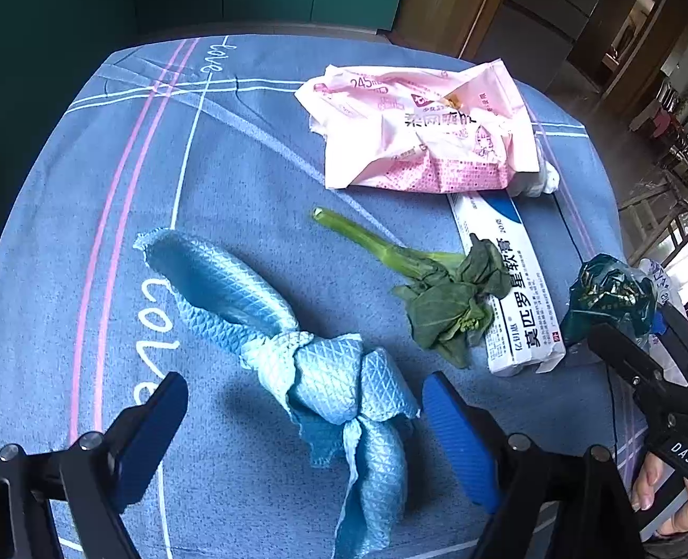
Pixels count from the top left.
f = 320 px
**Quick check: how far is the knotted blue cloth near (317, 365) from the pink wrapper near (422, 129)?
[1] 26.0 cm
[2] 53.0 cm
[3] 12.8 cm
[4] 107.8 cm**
3

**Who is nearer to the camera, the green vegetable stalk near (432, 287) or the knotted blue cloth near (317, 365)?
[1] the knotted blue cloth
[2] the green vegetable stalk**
1

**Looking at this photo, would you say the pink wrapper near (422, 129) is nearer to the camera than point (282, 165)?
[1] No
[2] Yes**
2

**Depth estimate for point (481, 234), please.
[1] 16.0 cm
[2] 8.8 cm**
1

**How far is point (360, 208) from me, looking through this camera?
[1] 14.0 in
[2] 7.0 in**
2

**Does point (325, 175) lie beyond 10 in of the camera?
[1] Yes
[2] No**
2

